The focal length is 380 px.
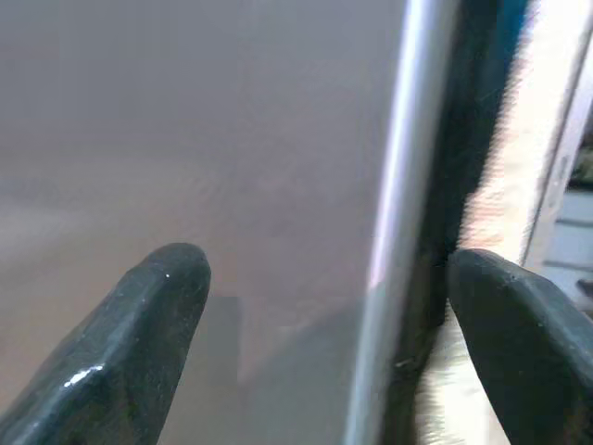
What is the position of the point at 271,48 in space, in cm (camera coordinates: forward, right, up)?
(11.3, -0.8, 5.3)

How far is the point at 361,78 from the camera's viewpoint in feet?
0.362

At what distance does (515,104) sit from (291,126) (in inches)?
2.53

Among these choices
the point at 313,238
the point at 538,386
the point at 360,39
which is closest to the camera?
the point at 538,386

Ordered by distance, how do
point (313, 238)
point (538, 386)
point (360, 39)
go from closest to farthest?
point (538, 386) < point (360, 39) < point (313, 238)

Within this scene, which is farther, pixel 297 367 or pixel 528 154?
pixel 297 367

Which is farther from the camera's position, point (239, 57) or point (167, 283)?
point (239, 57)

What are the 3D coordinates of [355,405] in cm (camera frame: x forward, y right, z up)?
(14.6, 2.2, -6.9)

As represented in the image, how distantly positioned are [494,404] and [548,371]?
2.3 centimetres

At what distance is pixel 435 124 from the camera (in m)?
0.110

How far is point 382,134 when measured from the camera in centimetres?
11.4

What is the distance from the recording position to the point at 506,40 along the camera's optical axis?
0.322 feet

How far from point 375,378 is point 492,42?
11.5 cm

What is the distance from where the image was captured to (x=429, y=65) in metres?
0.106

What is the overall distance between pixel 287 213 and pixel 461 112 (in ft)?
0.201

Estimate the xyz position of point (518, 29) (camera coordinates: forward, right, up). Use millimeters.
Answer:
(97, 57, 51)

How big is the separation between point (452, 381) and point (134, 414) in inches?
4.15

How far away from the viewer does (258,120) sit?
121mm

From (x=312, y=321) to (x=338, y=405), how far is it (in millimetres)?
37

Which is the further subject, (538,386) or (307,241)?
(307,241)

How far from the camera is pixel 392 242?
0.406 ft

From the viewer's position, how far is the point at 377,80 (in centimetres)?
11.0

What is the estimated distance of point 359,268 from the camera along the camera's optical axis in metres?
0.129
